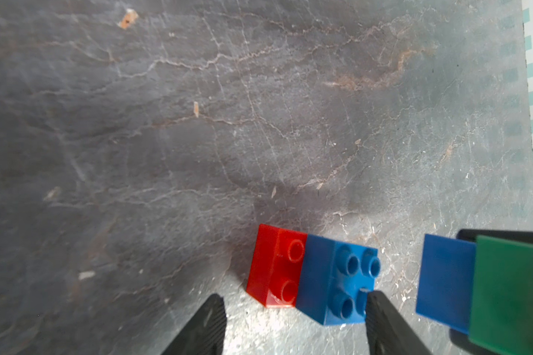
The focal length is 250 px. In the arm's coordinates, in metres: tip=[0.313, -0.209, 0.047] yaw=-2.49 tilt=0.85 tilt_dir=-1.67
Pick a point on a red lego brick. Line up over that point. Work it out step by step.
Red lego brick: pixel (276, 265)
Spot straight below the gripper: (270, 295)
Error right in the picture ≈ 0.003 m
Error up in the picture ≈ 0.011 m
Picture right, in the arm's axes = (cos(yaw), sin(yaw)) = (cos(-2.49), sin(-2.49)) = (-0.795, -0.606)
Picture up, in the arm's axes = (-sin(yaw), cos(yaw)) = (0.606, -0.795)
Move = error right × picture right + error up × picture up = 0.003 × (-0.795, -0.606) + 0.011 × (0.606, -0.795) = (0.004, -0.011) m
Goal = tip + move = (0.313, -0.209) + (0.004, -0.011) = (0.317, -0.220) m
Length of the move = √(0.004² + (-0.011)²) = 0.012 m
Lined up to begin with (within 0.02 m)? 0.012 < 0.02, so yes
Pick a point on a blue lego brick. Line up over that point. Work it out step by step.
Blue lego brick: pixel (337, 285)
Spot straight below the gripper: (270, 295)
Error right in the picture ≈ 0.021 m
Error up in the picture ≈ 0.006 m
Picture right, in the arm's axes = (cos(yaw), sin(yaw)) = (cos(-2.49), sin(-2.49)) = (-0.795, -0.606)
Picture up, in the arm's axes = (-sin(yaw), cos(yaw)) = (0.606, -0.795)
Move = error right × picture right + error up × picture up = 0.021 × (-0.795, -0.606) + 0.006 × (0.606, -0.795) = (-0.013, -0.017) m
Goal = tip + move = (0.313, -0.209) + (-0.013, -0.017) = (0.300, -0.226) m
Length of the move = √((-0.013)² + (-0.017)²) = 0.021 m
Lined up to begin with (within 0.02 m)? 0.021 ≥ 0.02, so no
